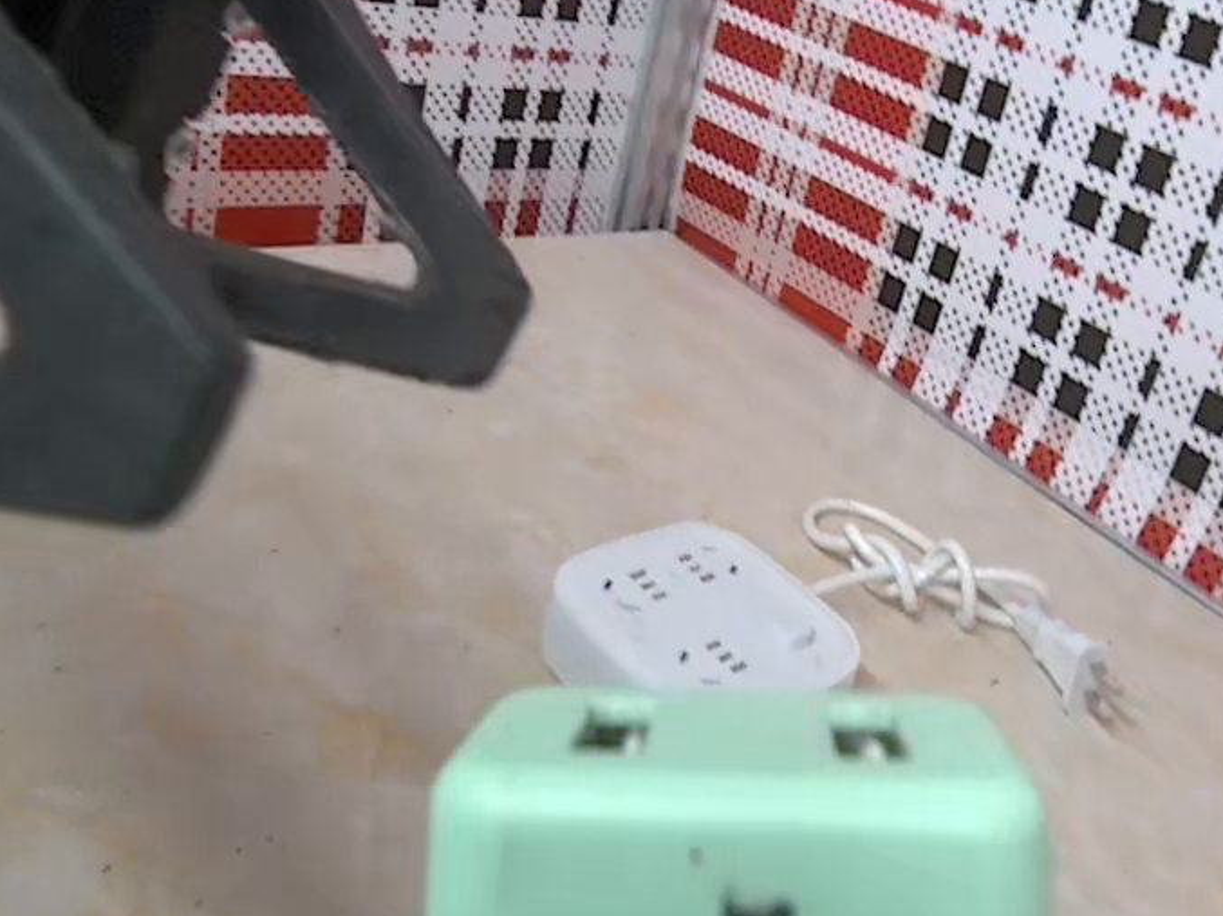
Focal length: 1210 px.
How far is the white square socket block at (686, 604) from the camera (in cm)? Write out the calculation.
Actual size: about 10.7 cm
Endpoints: (552, 603), (828, 607)
Size in the image = sqrt((828 - 552)^2 + (607 - 603)^2) = 276 px
Distance = focal length * actual size / size in the image = 1210 * 10.7 / 276 = 46.9 cm
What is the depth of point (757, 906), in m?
0.075
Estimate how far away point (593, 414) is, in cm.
61.9
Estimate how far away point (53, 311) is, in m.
0.085
